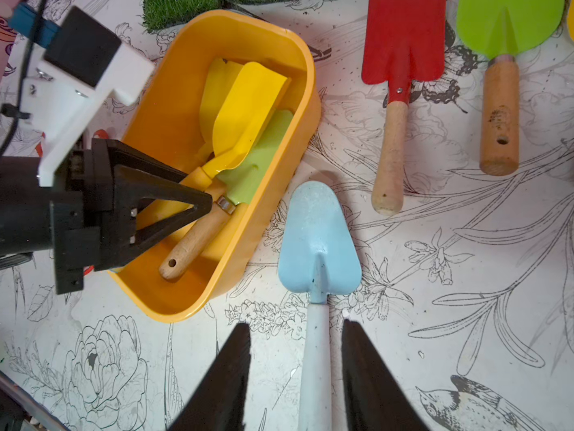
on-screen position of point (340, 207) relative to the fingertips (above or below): above
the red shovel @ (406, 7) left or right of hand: right
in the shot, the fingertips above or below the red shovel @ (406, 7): below
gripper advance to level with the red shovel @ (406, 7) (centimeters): 22
